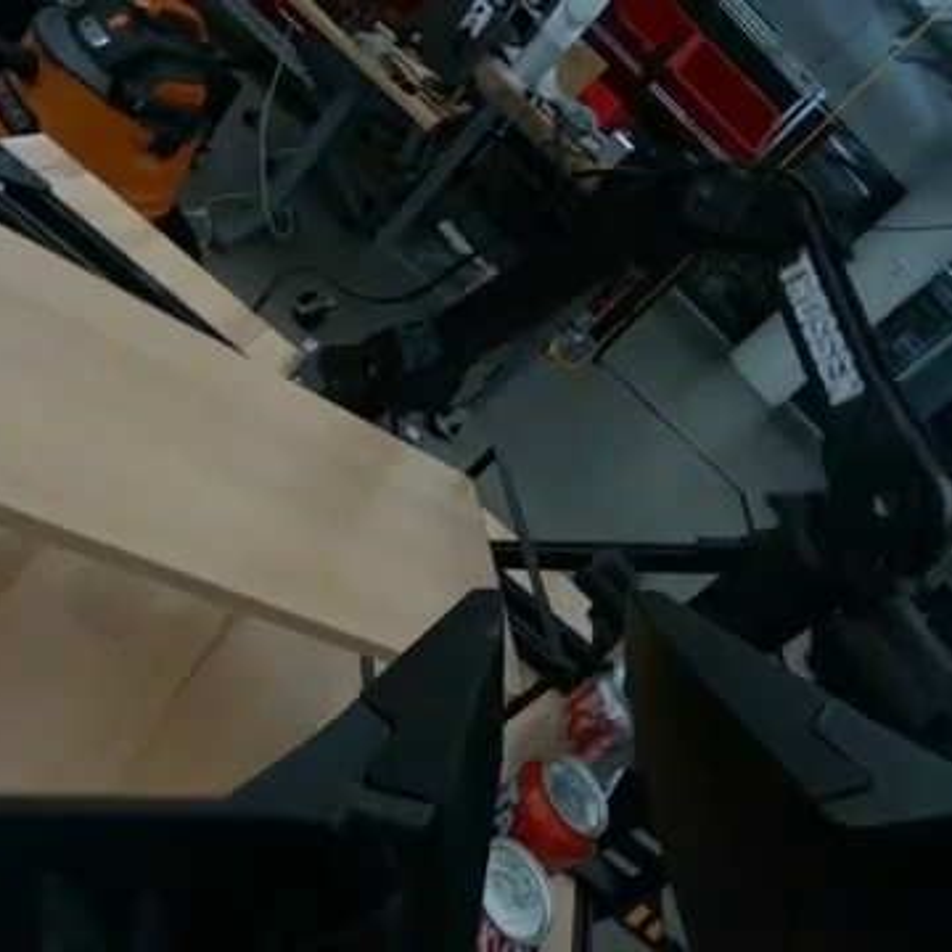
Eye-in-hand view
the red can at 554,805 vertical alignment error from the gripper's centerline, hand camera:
0.293 m down
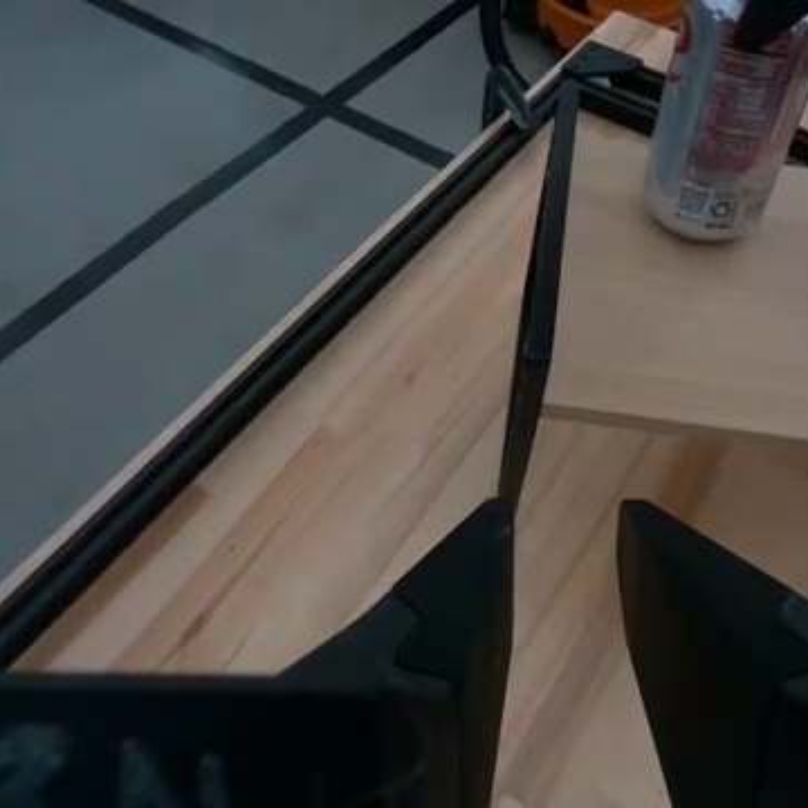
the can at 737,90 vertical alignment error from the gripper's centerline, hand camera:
0.078 m up
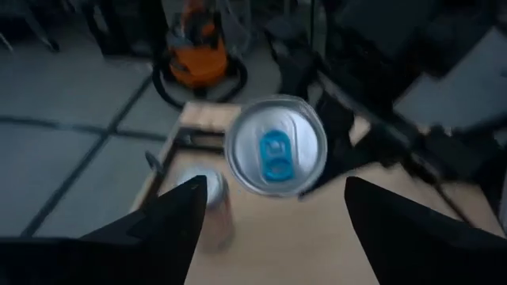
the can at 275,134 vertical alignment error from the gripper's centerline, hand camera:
0.014 m up
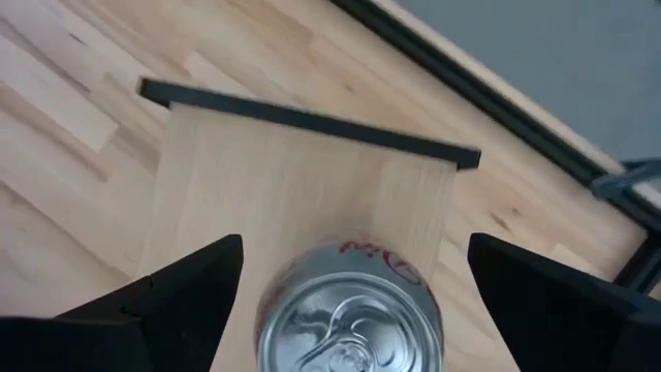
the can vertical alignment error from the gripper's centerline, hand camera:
0.017 m down
